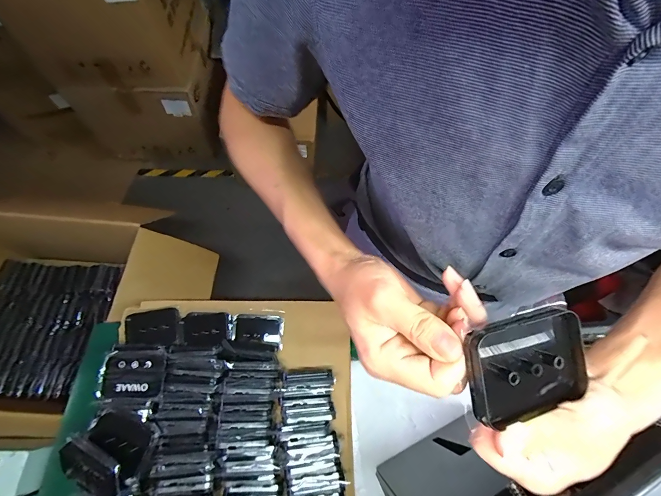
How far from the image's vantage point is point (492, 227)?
230mm

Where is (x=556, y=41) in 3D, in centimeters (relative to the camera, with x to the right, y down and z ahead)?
(10.4, -9.5, 14.3)

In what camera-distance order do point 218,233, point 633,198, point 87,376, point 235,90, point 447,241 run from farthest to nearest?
1. point 218,233
2. point 87,376
3. point 235,90
4. point 447,241
5. point 633,198

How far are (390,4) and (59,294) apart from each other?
3.483 feet

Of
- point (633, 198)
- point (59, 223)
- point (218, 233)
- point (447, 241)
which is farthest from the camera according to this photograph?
point (218, 233)

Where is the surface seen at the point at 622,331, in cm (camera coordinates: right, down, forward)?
(25.3, 7.2, 26.8)

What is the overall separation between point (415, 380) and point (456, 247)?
11.5cm

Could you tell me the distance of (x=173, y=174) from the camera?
159.0 centimetres

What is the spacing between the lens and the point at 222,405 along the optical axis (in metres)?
0.469

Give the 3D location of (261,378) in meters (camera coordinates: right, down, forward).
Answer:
(-0.107, 0.204, 0.483)

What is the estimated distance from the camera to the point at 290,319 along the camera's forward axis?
0.557 meters

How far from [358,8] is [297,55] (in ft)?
0.200

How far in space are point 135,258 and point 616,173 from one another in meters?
0.820

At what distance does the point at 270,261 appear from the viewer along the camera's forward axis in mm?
1661

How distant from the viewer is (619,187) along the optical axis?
0.587 ft

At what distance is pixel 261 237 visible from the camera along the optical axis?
5.397ft

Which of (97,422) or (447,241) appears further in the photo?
(97,422)

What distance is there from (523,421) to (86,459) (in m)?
0.512

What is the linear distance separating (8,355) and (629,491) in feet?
3.896

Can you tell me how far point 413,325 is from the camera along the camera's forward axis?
0.204 m

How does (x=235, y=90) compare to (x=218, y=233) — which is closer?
(x=235, y=90)

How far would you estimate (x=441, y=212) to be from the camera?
0.749 ft
